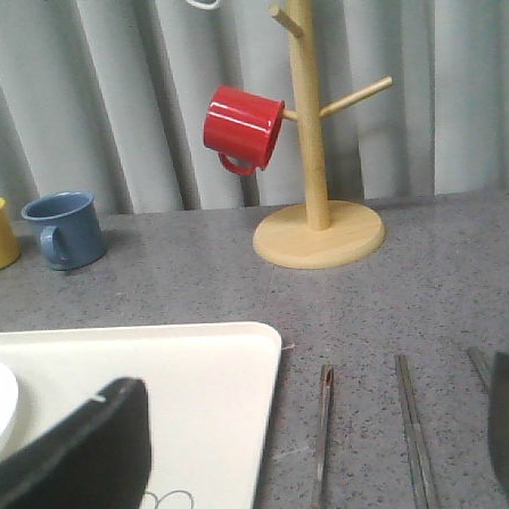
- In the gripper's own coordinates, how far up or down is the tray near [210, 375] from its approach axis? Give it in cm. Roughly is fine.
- Move the gripper 17 cm down.
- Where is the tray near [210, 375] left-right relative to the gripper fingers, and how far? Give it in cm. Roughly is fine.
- Should be 8 cm left.
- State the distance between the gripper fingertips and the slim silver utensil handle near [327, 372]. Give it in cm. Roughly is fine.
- 32 cm.
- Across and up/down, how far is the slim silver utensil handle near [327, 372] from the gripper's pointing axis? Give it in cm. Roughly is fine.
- It's 1 cm right and 16 cm down.
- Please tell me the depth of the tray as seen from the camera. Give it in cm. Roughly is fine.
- Looks like 44 cm.
